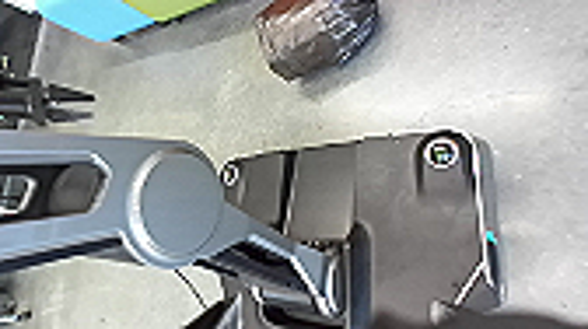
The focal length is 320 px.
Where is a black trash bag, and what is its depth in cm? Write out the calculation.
Position in the image: (313, 29)
Edge pixels: (260, 40), (365, 40)
Apparent size = 365 - 260 = 105 px
Actual size: about 31.1 cm
Depth = focal length * actual size / apparent size = 320 * 31.1 / 105 = 94.8 cm
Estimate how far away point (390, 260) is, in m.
0.575
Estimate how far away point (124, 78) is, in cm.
184.7
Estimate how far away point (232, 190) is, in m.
0.858
